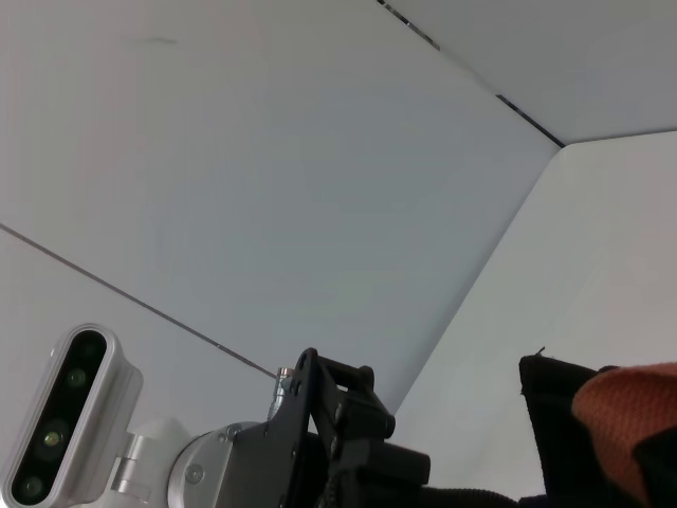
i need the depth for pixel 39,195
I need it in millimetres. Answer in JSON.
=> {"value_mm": 637}
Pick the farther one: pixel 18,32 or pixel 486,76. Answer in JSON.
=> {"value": "pixel 486,76"}
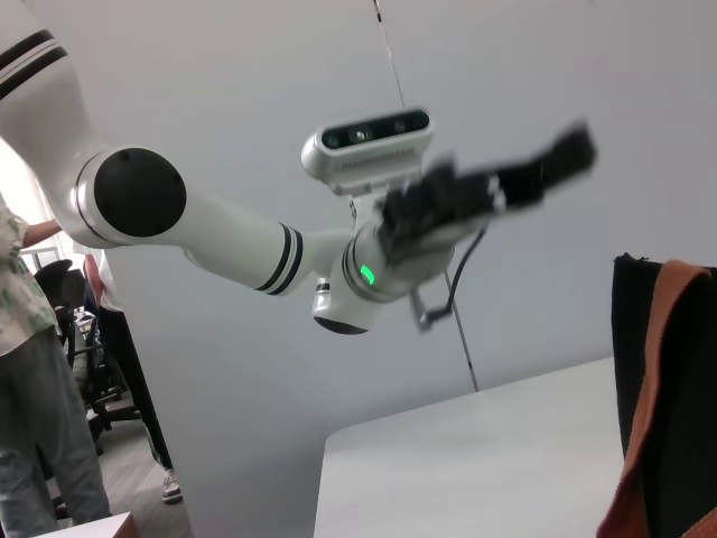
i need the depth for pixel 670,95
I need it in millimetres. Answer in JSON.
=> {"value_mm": 814}
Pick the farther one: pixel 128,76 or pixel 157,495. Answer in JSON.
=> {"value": "pixel 157,495"}
